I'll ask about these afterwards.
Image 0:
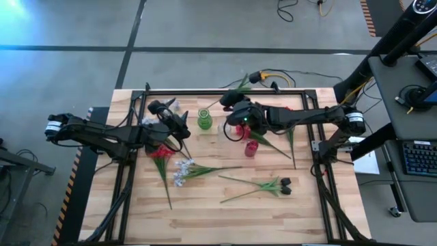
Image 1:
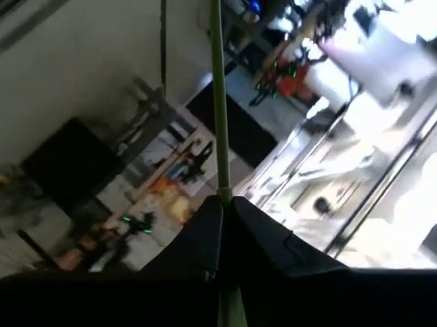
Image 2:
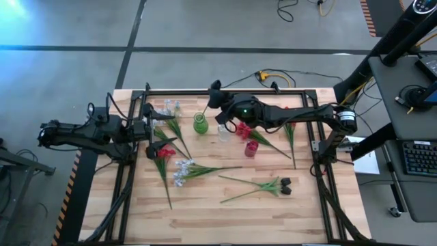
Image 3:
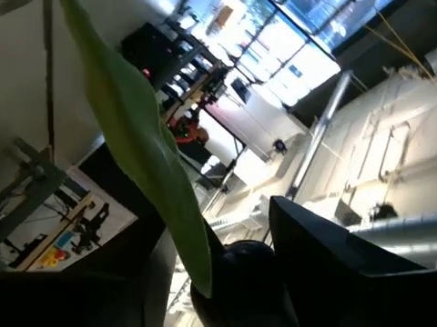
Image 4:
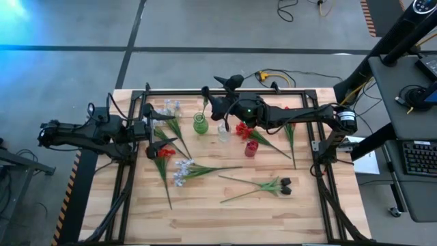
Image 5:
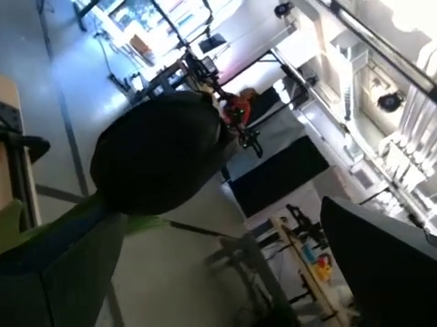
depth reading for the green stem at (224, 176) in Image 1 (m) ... 0.1
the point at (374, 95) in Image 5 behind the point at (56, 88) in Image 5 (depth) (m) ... 2.0
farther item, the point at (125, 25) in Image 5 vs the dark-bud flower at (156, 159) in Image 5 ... point at (125, 25) in Image 5
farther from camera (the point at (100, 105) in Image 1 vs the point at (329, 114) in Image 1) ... point at (329, 114) in Image 1
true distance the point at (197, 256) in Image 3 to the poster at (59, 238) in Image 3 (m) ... 2.8
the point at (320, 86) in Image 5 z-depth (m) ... 5.0
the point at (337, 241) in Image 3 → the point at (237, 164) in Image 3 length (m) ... 5.0
